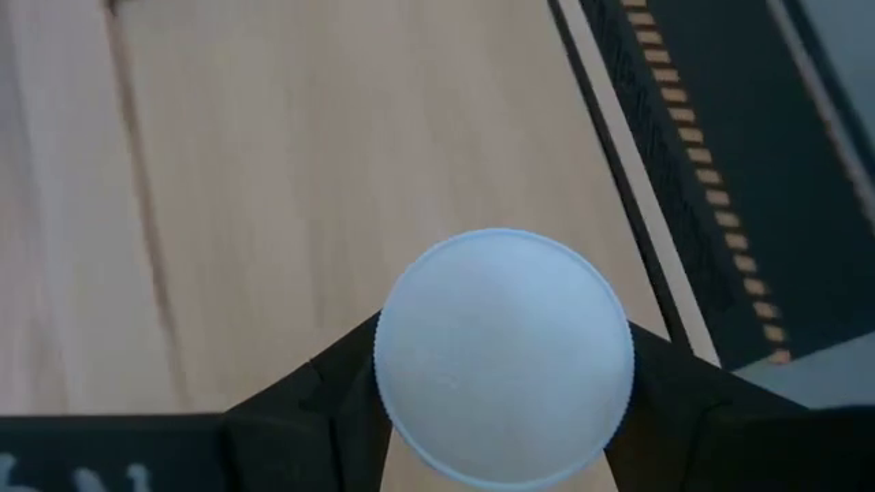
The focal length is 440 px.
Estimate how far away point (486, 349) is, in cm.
7.5
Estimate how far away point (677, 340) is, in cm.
19.5
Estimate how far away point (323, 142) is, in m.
0.190
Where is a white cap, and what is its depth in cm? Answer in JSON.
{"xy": [506, 356], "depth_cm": 7.4}
